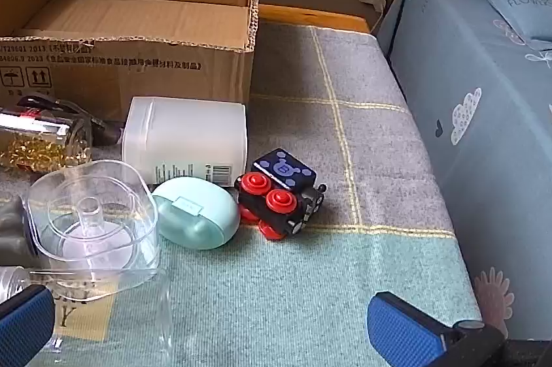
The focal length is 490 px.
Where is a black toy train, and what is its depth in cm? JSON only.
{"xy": [281, 196], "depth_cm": 30.4}
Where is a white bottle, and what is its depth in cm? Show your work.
Pixel: (172, 137)
Endpoints: (121, 140), (246, 142)
Span in the image = √((246 - 121)² + (142 - 140)²) = 125 px
Physical span ≈ 8.4 cm
Depth = focal length · physical span / span in the image = 490 · 8.4 / 125 = 32.9 cm
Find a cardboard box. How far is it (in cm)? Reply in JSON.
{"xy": [154, 8], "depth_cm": 53.8}
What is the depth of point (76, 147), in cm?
33.6
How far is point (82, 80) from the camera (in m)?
0.364
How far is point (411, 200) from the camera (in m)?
0.349
